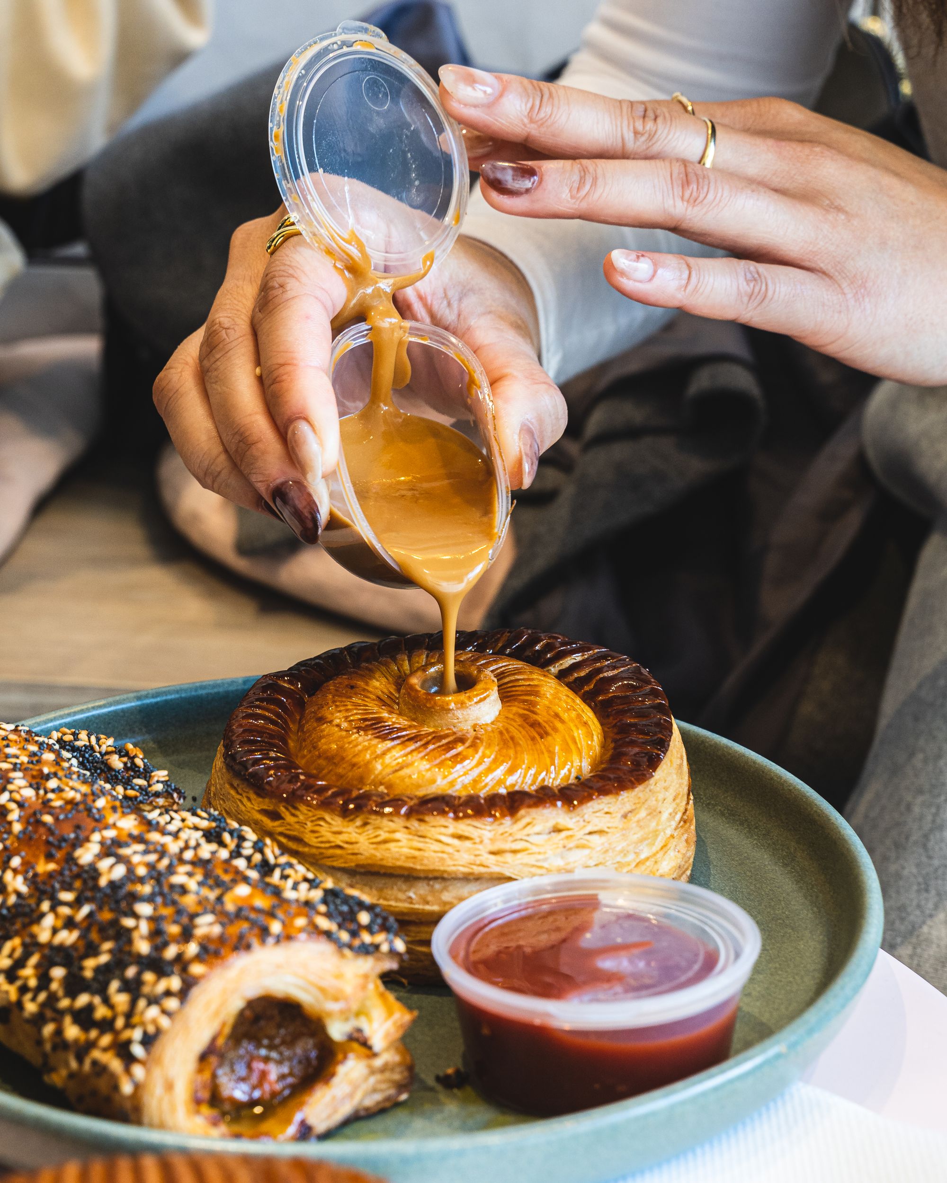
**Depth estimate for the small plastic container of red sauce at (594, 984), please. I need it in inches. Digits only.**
12.1

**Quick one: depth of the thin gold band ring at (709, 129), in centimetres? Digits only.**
42.2

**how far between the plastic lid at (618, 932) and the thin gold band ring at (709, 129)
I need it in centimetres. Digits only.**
20.6

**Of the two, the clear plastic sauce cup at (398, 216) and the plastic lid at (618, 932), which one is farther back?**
clear plastic sauce cup

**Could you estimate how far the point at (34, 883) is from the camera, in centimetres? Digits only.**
31.9

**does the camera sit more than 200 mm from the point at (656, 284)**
Yep

